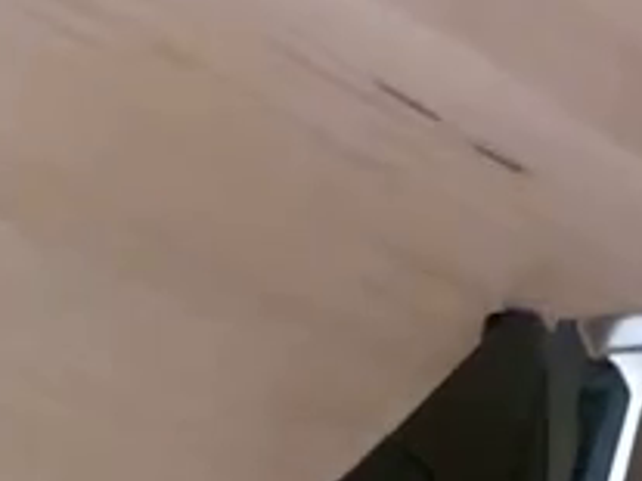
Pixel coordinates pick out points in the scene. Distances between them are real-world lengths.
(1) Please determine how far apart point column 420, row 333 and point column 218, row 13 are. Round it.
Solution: Estimated: 0.05 m.
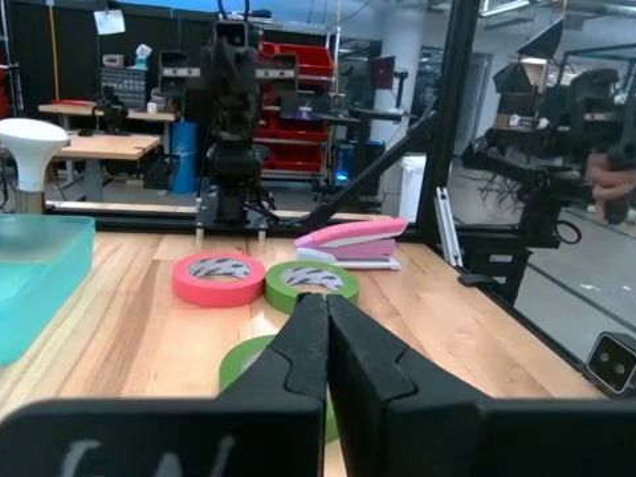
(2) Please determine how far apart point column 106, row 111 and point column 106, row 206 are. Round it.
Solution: Estimated: 2.09 m.
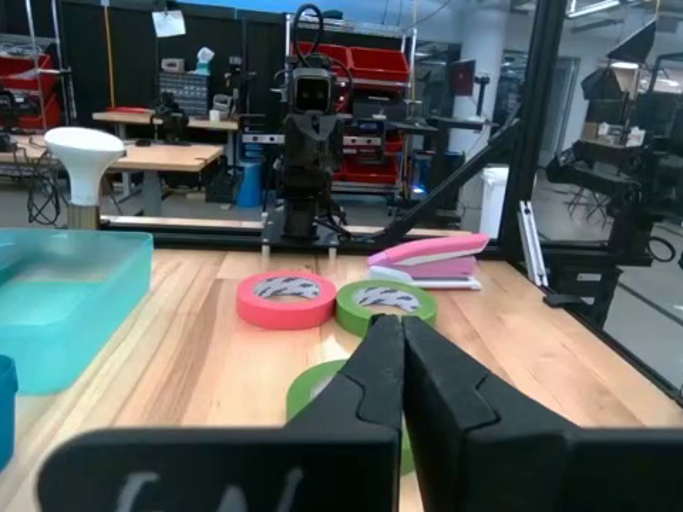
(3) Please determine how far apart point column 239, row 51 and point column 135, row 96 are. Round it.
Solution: Estimated: 0.86 m.
